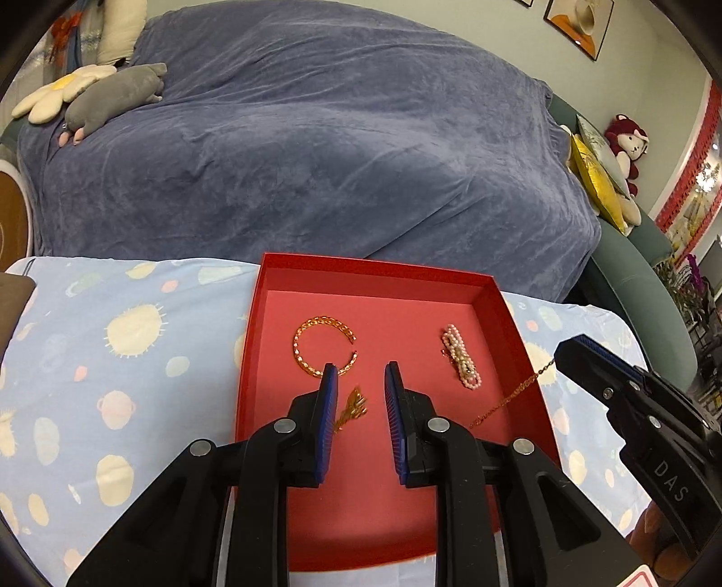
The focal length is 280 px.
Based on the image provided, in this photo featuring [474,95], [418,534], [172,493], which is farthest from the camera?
[474,95]

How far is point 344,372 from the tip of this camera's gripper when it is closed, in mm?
106

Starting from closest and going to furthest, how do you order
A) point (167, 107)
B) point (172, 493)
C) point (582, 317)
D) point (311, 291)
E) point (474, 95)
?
point (172, 493) → point (311, 291) → point (582, 317) → point (167, 107) → point (474, 95)

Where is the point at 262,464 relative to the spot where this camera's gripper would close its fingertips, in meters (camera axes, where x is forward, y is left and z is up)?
(-0.069, 0.026, -0.007)

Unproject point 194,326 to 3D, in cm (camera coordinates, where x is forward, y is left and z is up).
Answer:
(22.1, 15.2, -2.1)

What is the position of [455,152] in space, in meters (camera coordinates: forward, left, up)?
(0.727, -0.282, 0.458)

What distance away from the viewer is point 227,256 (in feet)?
2.269

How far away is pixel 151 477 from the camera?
13.1cm

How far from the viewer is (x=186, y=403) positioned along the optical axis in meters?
0.179

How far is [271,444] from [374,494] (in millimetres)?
152

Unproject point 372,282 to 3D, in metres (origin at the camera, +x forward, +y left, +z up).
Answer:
(0.276, -0.010, 0.020)

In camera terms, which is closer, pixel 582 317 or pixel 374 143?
pixel 582 317

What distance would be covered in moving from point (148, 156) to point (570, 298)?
5.153 ft

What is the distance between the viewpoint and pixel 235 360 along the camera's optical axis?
0.214 meters

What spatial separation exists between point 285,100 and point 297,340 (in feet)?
2.812

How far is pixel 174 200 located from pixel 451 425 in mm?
773

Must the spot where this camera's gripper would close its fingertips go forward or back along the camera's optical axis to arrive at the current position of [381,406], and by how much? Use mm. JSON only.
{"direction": "forward", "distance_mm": 92}

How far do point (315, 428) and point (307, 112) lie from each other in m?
0.835

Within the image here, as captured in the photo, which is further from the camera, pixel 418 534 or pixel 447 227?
pixel 447 227

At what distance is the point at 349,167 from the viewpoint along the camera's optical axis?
1.991 feet

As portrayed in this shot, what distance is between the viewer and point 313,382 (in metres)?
0.222

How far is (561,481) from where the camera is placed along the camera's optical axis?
47 mm

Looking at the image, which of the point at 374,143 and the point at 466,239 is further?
the point at 466,239

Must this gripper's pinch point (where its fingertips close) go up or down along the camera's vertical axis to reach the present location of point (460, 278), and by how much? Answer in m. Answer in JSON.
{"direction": "up", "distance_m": 0.061}

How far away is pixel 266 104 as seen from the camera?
68.1 cm

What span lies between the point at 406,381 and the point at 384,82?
99.8 cm

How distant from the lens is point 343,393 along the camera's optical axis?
223 mm
